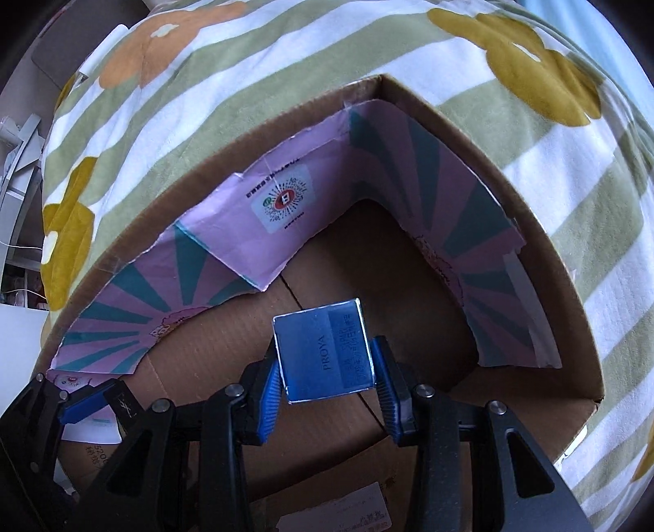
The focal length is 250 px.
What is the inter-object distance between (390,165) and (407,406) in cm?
10.4

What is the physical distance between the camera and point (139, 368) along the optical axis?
6.07 inches

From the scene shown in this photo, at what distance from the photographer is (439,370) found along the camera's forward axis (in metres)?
0.134

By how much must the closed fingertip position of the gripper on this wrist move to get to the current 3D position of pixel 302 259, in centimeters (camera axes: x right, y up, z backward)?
(-1.7, 4.8, -2.8)

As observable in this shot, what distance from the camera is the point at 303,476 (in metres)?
0.134

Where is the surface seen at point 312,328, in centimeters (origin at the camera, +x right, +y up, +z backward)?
(-0.6, -2.1, -10.0)

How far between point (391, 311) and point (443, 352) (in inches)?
1.67

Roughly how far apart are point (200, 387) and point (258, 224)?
128 millimetres

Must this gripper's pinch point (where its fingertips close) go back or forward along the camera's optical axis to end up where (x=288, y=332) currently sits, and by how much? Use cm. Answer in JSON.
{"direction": "back", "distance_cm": 2.9}

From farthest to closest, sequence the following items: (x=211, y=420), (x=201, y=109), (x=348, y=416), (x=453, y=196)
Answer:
(x=201, y=109)
(x=348, y=416)
(x=453, y=196)
(x=211, y=420)

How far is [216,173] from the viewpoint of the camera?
74mm

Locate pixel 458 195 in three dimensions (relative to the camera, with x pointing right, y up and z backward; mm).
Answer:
(50, 31, -82)

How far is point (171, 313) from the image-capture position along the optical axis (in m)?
0.131

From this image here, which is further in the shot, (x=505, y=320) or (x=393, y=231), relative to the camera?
(x=393, y=231)

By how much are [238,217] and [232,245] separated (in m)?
0.015

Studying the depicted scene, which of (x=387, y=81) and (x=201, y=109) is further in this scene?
(x=201, y=109)

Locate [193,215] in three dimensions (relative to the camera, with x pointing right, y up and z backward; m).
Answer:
(-0.048, 0.022, -0.079)

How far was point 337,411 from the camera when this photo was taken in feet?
0.461

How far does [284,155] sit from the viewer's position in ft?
0.276

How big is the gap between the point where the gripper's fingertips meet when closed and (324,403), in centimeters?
4.4

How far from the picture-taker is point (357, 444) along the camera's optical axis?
135 mm

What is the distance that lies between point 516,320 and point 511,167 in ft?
0.418

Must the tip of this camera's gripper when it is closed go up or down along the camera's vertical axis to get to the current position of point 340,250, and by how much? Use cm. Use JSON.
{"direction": "up", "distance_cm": 5.3}

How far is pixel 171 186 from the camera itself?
0.069 m

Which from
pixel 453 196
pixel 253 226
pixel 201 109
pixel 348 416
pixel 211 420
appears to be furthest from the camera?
pixel 201 109

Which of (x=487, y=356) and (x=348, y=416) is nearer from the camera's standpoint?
(x=487, y=356)

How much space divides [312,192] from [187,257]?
65 millimetres
